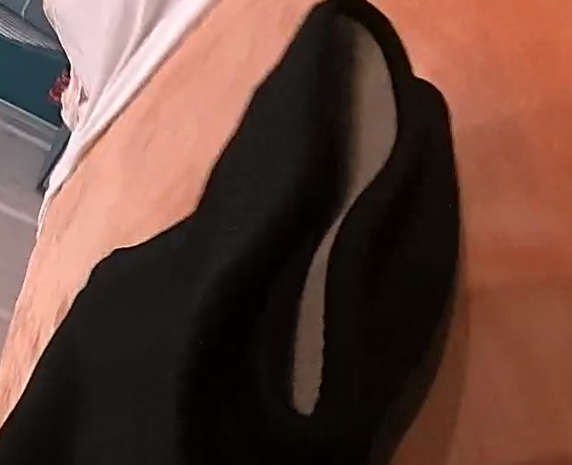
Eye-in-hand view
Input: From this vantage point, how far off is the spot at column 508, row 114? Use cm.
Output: 19.8
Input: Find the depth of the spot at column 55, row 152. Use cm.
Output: 177.6
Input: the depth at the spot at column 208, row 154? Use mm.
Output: 433
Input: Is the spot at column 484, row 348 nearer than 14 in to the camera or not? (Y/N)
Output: Y.
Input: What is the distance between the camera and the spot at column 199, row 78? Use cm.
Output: 57.7
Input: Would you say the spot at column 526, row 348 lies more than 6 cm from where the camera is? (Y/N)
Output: Y.
